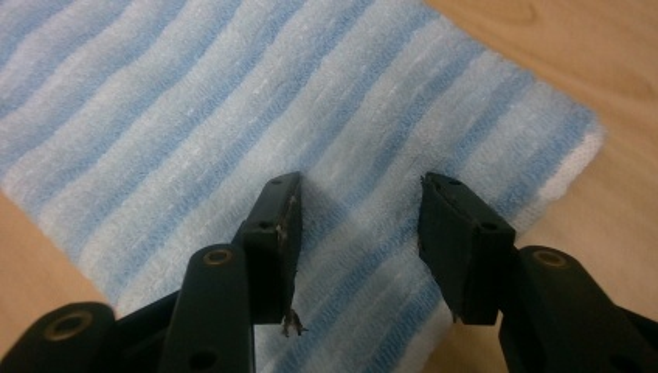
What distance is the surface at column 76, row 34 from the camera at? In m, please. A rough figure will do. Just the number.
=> 0.13
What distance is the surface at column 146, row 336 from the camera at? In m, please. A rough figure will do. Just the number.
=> 0.06
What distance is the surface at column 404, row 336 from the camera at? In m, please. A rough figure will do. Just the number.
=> 0.09
